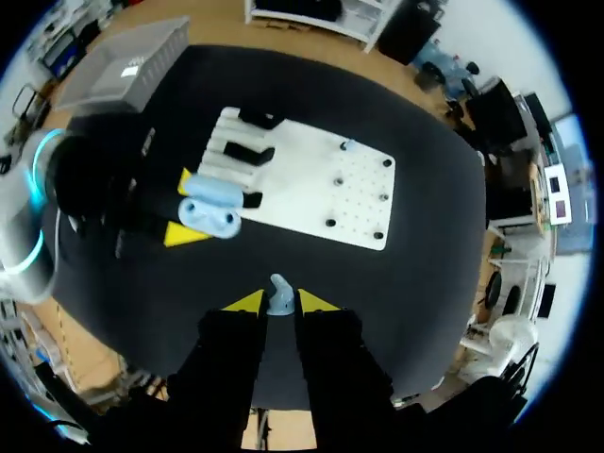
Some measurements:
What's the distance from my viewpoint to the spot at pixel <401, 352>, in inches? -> 11.0 inches.
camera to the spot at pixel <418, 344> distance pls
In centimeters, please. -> About 28.3 centimeters.
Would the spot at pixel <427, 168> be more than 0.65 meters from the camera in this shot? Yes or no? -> no
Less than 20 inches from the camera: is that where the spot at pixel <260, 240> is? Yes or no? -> yes
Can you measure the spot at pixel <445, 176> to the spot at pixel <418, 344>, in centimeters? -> 35.4 centimeters or so.
